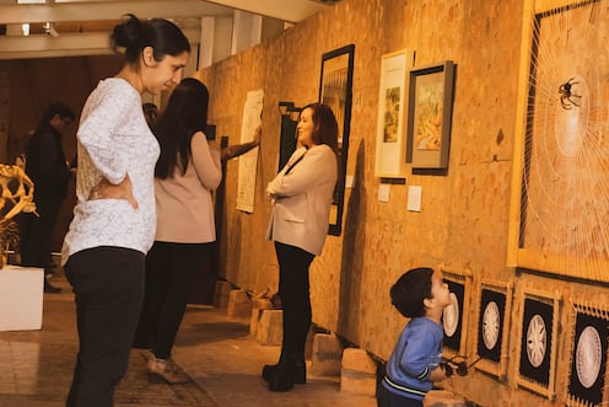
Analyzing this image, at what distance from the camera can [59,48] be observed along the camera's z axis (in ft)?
54.9

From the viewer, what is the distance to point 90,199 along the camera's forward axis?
381cm

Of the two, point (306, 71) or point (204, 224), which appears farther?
point (306, 71)

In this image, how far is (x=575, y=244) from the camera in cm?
441

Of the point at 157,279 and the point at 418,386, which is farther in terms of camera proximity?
the point at 157,279

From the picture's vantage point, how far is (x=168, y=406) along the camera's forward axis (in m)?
5.98

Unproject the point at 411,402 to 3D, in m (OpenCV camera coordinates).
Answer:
(0.42, 0.77, 4.25)

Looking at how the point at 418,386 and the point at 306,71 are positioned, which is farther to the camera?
the point at 306,71

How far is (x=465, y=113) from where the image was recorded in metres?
5.70

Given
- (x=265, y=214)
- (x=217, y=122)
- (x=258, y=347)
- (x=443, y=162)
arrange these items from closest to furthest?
1. (x=443, y=162)
2. (x=258, y=347)
3. (x=265, y=214)
4. (x=217, y=122)

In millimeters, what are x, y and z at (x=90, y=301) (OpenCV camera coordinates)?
(-724, 333, 3772)

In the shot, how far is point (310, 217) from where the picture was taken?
672 centimetres

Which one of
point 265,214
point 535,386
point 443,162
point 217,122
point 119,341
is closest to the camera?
point 119,341

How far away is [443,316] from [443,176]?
757 mm

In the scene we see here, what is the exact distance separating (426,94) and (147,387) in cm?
235

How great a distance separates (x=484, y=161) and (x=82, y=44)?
39.8ft

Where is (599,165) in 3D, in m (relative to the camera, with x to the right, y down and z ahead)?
(1.15, -0.15, 4.25)

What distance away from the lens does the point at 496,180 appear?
523cm

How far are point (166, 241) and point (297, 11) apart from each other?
10.9 ft

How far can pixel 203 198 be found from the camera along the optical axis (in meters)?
6.76

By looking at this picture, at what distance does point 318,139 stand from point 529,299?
7.95 feet

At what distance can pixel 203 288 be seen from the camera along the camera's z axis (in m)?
12.0

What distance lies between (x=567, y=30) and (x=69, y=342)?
4832 millimetres
